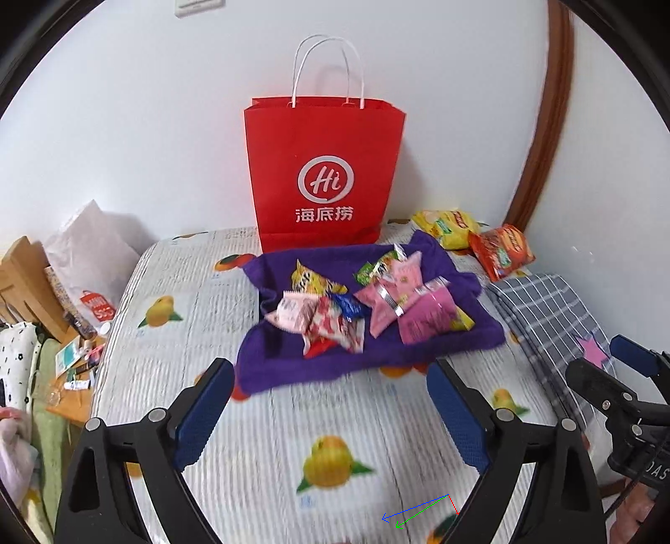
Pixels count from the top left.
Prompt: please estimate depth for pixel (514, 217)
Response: 23.9 inches.

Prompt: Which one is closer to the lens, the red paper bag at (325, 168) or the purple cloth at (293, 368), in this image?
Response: The purple cloth.

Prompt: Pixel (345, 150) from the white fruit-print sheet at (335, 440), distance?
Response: 14.9 inches.

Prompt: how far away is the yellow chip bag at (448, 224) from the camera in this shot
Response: 19.6 inches.

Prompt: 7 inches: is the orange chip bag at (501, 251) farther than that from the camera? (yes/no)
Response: Yes.

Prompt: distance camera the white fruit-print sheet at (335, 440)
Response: 10.0 inches.

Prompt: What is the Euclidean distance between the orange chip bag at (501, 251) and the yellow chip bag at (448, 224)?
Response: 5.1 inches.

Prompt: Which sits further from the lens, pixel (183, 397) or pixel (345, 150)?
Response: Pixel (345, 150).

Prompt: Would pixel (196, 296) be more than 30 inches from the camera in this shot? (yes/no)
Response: No.

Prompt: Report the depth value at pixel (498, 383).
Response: 11.8 inches.

